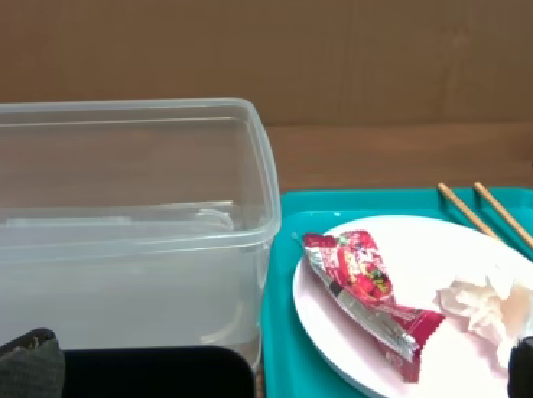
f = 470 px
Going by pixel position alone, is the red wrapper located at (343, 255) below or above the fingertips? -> Above.
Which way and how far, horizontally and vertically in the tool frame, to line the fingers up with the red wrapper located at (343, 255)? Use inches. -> 1.6 inches right and 4.9 inches down.
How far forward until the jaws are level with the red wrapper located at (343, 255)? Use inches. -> 8.7 inches.
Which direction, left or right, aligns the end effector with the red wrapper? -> Right.
